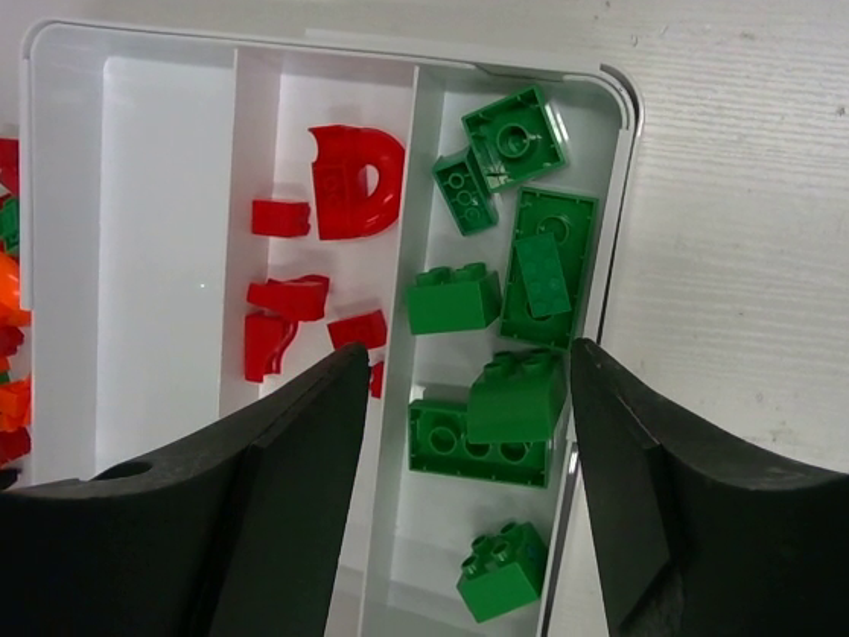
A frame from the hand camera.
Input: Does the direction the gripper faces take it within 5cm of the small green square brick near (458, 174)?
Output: Yes.
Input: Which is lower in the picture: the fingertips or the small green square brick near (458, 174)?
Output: The fingertips.
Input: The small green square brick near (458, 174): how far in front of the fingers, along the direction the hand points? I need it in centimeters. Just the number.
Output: 10.5
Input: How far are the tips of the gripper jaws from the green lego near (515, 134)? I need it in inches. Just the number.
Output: 4.7
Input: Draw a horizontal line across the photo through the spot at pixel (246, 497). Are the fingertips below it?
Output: No.
